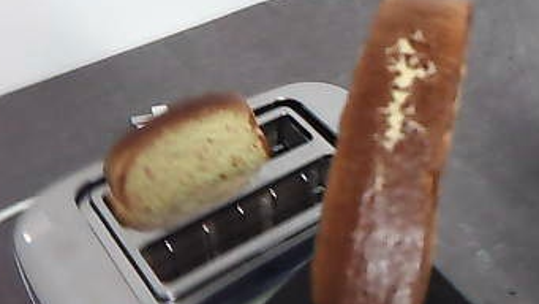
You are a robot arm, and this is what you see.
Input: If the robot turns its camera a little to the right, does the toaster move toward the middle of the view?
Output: No.
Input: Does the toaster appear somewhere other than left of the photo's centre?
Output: No.
